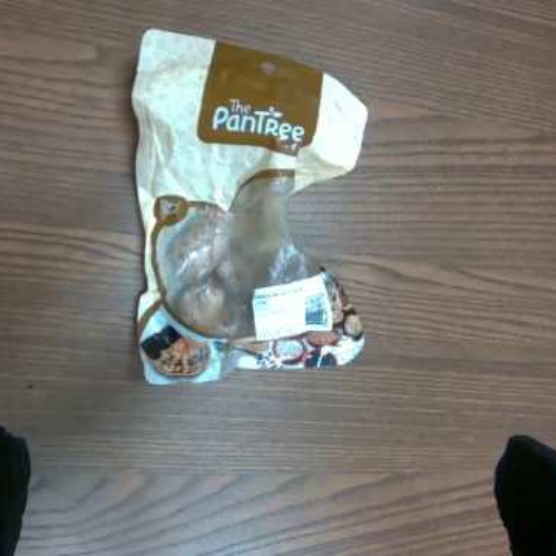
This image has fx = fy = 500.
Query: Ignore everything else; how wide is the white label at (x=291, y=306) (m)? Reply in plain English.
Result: In reality, the white label at (x=291, y=306) is 0.03 m wide.
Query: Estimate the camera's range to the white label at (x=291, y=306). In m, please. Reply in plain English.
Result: The distance from the camera to the white label at (x=291, y=306) is 0.31 m.
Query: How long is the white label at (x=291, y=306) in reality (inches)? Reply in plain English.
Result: The actual length of the white label at (x=291, y=306) is close to 2 in.
